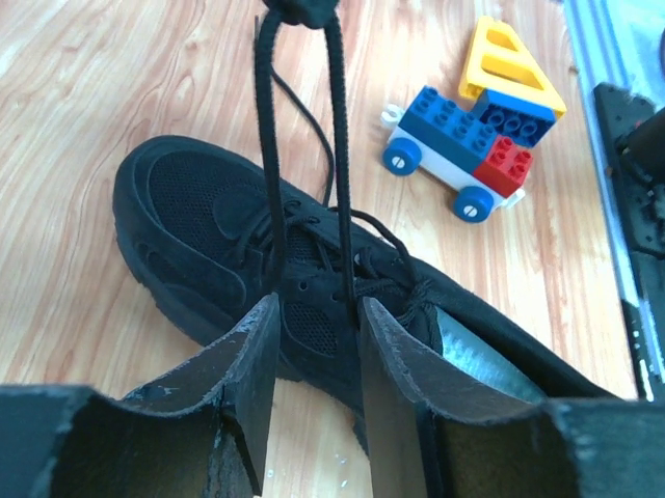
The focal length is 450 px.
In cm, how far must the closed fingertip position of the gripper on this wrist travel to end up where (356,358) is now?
4.8

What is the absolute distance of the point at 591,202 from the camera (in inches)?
15.57

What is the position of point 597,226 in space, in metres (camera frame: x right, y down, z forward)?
(0.226, -0.019, 0.384)

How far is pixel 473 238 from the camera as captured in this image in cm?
33.8

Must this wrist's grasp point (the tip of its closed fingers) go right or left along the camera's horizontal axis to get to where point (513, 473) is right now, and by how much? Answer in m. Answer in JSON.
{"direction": "right", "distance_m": 0.020}

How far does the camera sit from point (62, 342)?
0.229 meters

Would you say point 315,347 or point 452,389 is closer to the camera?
point 452,389

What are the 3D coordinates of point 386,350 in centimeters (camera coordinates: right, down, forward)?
(1.2, 2.2, 9.8)

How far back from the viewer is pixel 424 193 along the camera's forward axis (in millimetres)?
344

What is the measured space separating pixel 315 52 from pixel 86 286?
0.260 metres

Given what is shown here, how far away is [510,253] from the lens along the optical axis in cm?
34.2

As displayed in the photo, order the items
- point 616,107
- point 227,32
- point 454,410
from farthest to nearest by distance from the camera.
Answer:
point 616,107 > point 227,32 > point 454,410

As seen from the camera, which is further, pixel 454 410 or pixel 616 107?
pixel 616 107

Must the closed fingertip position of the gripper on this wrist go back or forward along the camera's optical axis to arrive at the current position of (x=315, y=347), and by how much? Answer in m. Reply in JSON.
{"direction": "forward", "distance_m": 0.042}

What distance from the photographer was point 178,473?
4.9 cm

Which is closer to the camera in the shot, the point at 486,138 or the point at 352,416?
the point at 352,416

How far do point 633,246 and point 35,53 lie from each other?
481 millimetres

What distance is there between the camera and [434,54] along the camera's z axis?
16.69 inches

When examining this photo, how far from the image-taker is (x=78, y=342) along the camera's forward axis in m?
0.231

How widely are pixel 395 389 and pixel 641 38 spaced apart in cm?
66.6

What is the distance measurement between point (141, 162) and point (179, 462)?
0.199 meters

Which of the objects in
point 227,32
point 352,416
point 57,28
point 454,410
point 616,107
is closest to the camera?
point 454,410

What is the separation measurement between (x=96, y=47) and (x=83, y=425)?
1.174 ft

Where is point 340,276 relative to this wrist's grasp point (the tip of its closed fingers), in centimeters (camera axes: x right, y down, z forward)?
(0.7, -0.7, 4.2)

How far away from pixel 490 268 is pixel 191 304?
0.216 m

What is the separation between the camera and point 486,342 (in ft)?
0.675

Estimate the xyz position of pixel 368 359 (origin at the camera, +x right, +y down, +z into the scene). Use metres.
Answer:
(0.009, 0.028, 0.112)
